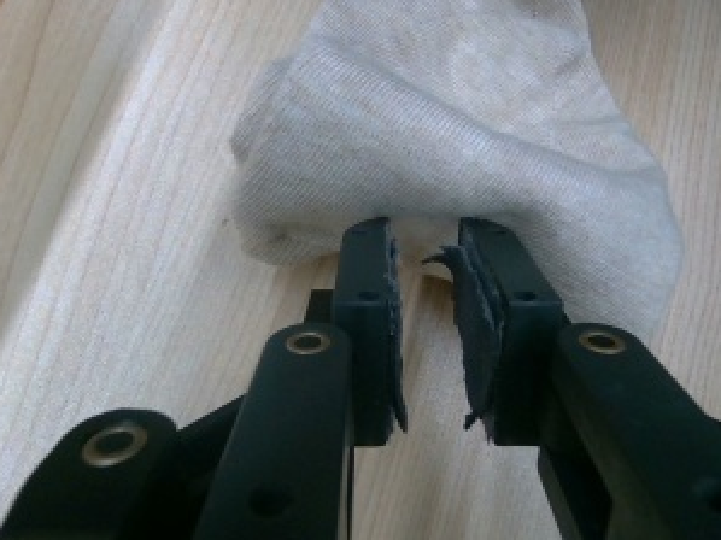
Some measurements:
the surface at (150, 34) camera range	14.9 cm
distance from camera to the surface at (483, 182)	8.5 cm
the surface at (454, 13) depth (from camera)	10.0 cm
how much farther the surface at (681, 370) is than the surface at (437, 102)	4.3 cm
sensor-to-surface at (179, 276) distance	13.2 cm
